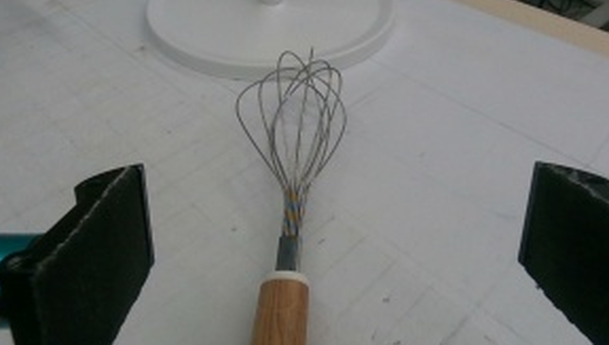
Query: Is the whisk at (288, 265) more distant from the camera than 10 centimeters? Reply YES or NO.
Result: YES
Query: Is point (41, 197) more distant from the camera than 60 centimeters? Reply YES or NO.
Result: NO
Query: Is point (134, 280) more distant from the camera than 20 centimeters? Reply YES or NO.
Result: NO
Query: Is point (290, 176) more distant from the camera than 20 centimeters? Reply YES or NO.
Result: YES
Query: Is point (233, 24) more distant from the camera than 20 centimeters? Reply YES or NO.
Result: YES
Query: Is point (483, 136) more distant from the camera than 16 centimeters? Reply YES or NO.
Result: YES
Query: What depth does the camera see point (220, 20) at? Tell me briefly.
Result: Depth: 36.7 centimeters.
